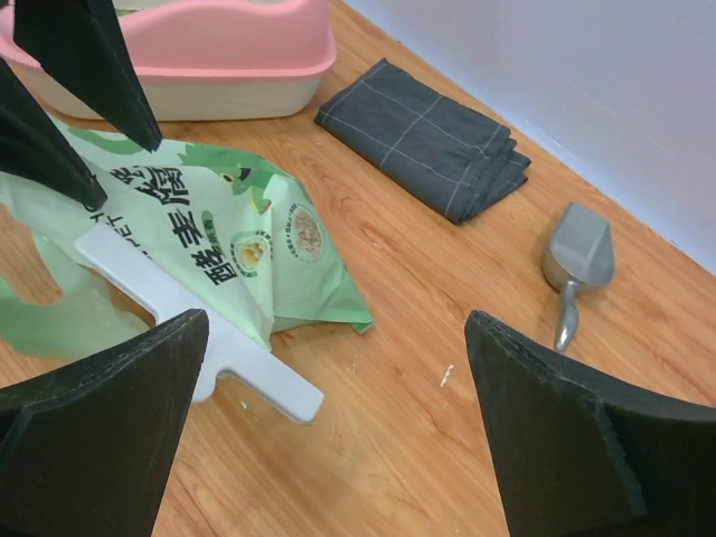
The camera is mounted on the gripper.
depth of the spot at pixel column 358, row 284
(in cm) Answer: It's 44.5 centimeters away.
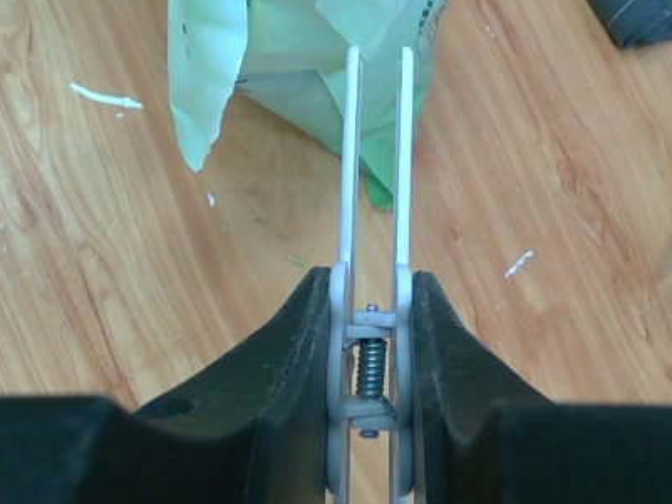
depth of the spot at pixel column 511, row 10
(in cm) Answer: It's 42.5 centimeters away.
